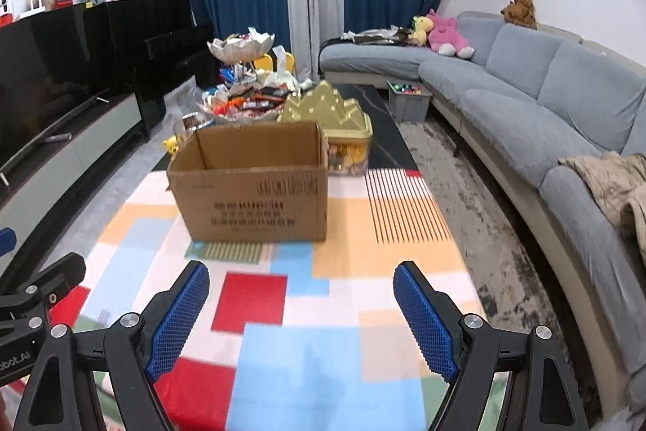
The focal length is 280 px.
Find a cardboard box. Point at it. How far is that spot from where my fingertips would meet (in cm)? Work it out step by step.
Where the fingertips would meet: pixel (303, 262), depth: about 12.9 cm
Cardboard box: pixel (256, 181), depth: about 37.0 cm
Ahead = object depth - fingertip depth = 37.0 - 12.9 = 24.1 cm
Right of the fingertips: about -6.2 cm
Down from the fingertips: about -4.2 cm
Distance = sqrt(ahead^2 + right^2 + down^2) = sqrt(24.1^2 + (-6.2)^2 + (-4.2)^2) = 25.2 cm
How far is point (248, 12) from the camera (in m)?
2.290
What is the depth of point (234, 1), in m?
2.220
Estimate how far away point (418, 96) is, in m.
1.661
